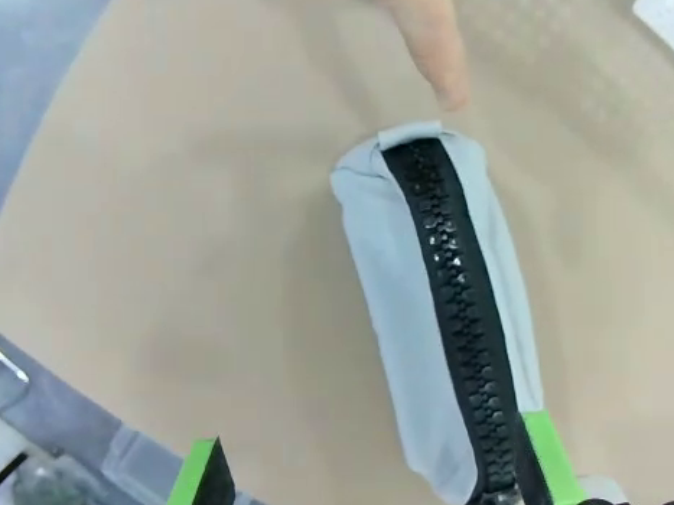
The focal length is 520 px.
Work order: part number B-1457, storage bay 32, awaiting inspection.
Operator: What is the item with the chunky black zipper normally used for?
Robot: It is normally used for holding and carrying small items such as pens.
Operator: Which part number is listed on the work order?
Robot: The part number listed is B-1457.
Operator: Less than 10 cm from the camera: is that where the pouch located at (445, 318) is?
Robot: no
Operator: Can you see whether the spot at pixel (342, 13) or the spot at pixel (80, 475) is farther from the camera?
Robot: spot at pixel (80, 475)
Operator: Which one is closer up, the spot at pixel (126, 214) or the spot at pixel (455, 401)?
Robot: spot at pixel (455, 401)
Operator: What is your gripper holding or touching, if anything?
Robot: One of its green-edged fingers appears to be touching the near end of a light grey zippered pouch.
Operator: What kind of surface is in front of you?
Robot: A plain beige tabletop
